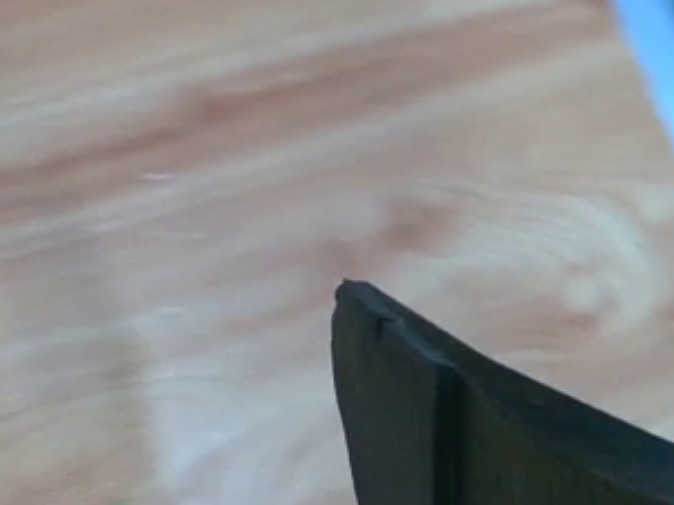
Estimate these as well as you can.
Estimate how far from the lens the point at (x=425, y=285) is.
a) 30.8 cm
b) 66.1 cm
a
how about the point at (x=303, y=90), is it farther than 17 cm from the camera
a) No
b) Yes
b
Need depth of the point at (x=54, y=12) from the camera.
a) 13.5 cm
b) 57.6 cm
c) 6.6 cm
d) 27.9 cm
d
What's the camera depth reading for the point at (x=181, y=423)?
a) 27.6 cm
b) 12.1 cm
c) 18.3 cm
a
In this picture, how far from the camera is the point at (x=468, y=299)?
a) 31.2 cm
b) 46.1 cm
a
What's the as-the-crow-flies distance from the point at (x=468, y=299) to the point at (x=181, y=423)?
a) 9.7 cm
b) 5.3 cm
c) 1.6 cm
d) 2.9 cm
a
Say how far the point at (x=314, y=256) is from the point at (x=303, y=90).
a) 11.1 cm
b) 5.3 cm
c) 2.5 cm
b
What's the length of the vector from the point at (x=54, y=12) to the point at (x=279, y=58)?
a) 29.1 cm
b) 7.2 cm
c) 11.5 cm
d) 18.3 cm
b
